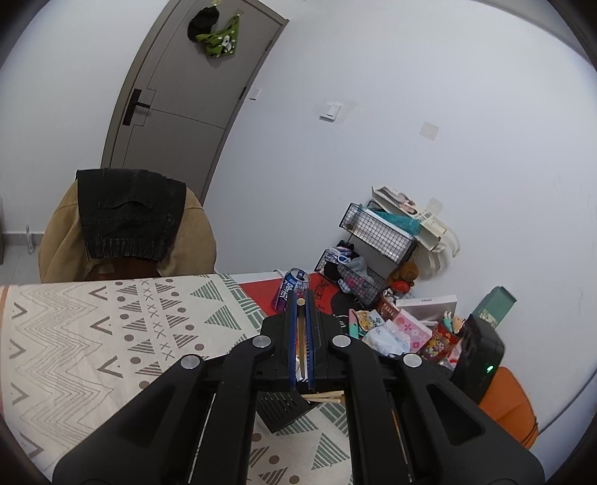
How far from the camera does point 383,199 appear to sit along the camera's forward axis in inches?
29.26

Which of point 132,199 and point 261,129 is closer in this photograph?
point 132,199

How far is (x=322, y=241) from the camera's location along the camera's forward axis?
103.8 cm

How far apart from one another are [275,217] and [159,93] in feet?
3.64

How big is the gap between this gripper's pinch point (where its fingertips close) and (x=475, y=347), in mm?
159

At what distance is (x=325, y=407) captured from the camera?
0.34m

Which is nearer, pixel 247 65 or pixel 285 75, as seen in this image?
pixel 285 75

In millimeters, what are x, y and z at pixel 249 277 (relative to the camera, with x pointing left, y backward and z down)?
(140, -638, 109)

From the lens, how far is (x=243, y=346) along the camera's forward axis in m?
0.07

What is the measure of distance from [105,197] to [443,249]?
102.5 centimetres

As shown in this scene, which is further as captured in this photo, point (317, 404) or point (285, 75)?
point (285, 75)

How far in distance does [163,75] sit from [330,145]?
1.14m

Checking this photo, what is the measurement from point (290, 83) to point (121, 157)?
1.18m

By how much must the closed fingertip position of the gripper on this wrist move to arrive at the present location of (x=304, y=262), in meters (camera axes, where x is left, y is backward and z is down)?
(-0.030, -0.976, 0.078)

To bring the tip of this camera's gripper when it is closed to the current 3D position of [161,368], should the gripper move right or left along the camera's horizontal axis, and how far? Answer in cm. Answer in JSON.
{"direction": "left", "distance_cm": 21.9}

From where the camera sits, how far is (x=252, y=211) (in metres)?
1.36

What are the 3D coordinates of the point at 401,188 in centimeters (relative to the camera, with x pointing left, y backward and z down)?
(-39.5, -80.4, -19.3)

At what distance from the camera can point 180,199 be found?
552 mm

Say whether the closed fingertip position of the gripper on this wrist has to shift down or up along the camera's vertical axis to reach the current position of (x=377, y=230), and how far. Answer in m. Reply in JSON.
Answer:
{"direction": "up", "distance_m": 0.064}

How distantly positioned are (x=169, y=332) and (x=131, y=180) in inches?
15.24

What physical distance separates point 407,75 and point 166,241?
43.64 inches

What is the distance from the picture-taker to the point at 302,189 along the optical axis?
1113 mm

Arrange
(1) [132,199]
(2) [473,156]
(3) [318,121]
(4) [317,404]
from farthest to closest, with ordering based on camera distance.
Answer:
(3) [318,121], (2) [473,156], (1) [132,199], (4) [317,404]

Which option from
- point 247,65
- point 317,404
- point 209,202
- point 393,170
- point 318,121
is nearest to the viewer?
point 317,404

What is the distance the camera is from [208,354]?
35.2cm

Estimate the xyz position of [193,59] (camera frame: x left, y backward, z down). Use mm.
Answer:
(670, -1023, -1151)

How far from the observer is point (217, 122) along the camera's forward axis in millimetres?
1448
